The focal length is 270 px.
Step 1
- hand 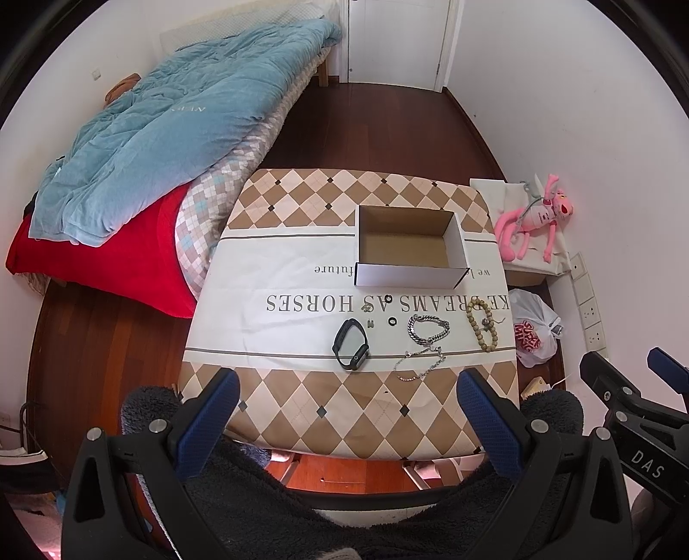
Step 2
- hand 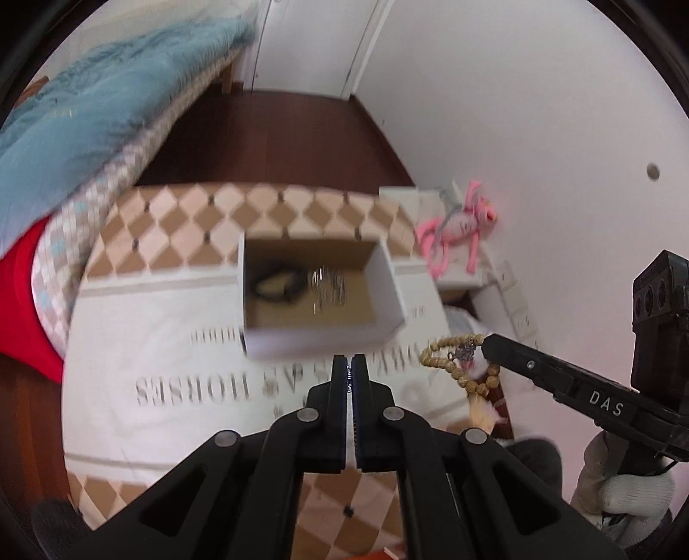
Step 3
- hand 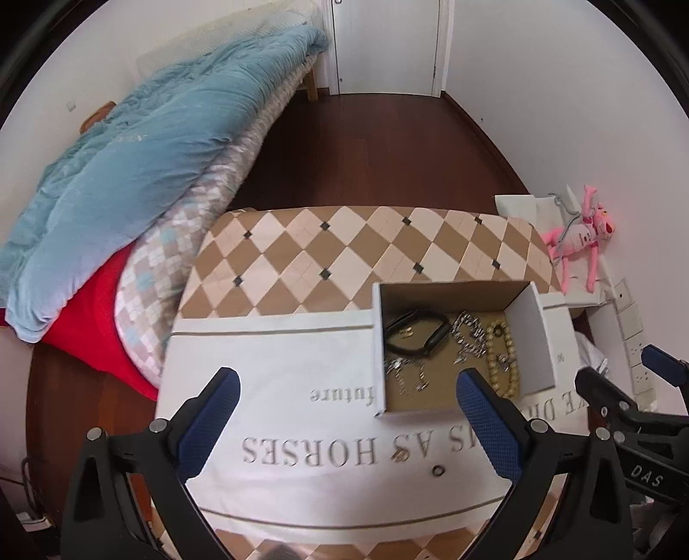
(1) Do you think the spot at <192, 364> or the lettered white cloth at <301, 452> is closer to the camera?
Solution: Checking the spot at <192, 364> against the lettered white cloth at <301, 452>, the one with less depth is the lettered white cloth at <301, 452>.
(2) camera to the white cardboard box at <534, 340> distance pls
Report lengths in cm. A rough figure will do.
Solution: As far as I can tell, the white cardboard box at <534, 340> is 23 centimetres from the camera.
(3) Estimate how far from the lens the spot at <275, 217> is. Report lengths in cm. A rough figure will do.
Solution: The depth of the spot at <275, 217> is 39 centimetres.
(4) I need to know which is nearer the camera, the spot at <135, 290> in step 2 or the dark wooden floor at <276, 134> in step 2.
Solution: Between the dark wooden floor at <276, 134> in step 2 and the spot at <135, 290> in step 2, the nearer to the camera turns out to be the spot at <135, 290> in step 2.
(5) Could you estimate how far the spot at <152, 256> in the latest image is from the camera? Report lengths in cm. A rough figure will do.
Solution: The depth of the spot at <152, 256> in the latest image is 34 centimetres.
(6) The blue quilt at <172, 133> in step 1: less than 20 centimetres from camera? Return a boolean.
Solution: False
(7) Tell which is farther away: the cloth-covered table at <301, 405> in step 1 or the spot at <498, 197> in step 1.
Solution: Of the cloth-covered table at <301, 405> in step 1 and the spot at <498, 197> in step 1, the more remote from the camera is the spot at <498, 197> in step 1.
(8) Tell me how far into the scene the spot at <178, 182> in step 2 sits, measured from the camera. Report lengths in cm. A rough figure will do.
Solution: From the lens, the spot at <178, 182> in step 2 is about 95 centimetres away.
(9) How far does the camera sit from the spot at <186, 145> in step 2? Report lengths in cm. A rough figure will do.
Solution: The estimated depth of the spot at <186, 145> in step 2 from the camera is 108 centimetres.
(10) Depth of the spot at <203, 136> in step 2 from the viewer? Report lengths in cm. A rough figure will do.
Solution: The distance between the camera and the spot at <203, 136> in step 2 comes out to 116 centimetres.
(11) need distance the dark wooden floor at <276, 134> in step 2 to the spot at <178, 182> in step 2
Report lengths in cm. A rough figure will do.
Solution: distance from the dark wooden floor at <276, 134> in step 2 to the spot at <178, 182> in step 2 is roughly 68 centimetres
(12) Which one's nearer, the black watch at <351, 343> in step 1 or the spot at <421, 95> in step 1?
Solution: Of the black watch at <351, 343> in step 1 and the spot at <421, 95> in step 1, the shallower in depth is the black watch at <351, 343> in step 1.
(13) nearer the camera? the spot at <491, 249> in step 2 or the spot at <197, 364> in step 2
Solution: Between the spot at <491, 249> in step 2 and the spot at <197, 364> in step 2, the lens is nearest to the spot at <197, 364> in step 2.
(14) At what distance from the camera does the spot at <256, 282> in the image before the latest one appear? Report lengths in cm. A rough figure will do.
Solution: Looking through the camera, the spot at <256, 282> in the image before the latest one is about 33 centimetres away.
